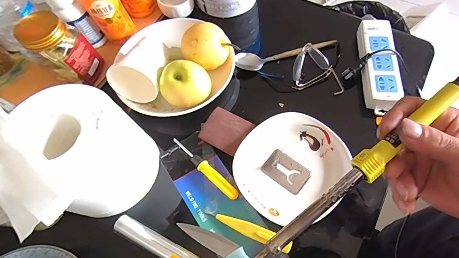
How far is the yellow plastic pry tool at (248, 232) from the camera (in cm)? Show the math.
Opposite edges: (204, 211), (291, 247)
Actual span across the view ≈ 12.8 cm
Apparent span = √((291 − 204)² + (247 − 211)²) = 94 px
Focal length ≈ 270 px
Depth = focal length × actual span ÷ apparent span = 270 × 12.8 ÷ 94 = 36.8 cm
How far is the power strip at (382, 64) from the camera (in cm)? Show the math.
Opposite edges: (369, 19), (383, 115)
Actual span across the view ≈ 16.8 cm
Apparent span = √((383 − 369)² + (115 − 19)²) = 97 px
Depth = focal length × actual span ÷ apparent span = 270 × 16.8 ÷ 97 = 46.8 cm
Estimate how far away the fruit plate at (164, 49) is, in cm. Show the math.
Opposite edges: (107, 70), (234, 70)
Actual span across the view ≈ 20.6 cm
Apparent span = 234 − 107 = 127 px
Depth = focal length × actual span ÷ apparent span = 270 × 20.6 ÷ 127 = 43.8 cm
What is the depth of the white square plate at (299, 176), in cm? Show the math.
Opposite edges: (245, 199), (328, 127)
Actual span across the view ≈ 16.5 cm
Apparent span = √((328 − 245)² + (199 − 127)²) = 110 px
Depth = focal length × actual span ÷ apparent span = 270 × 16.5 ÷ 110 = 40.5 cm
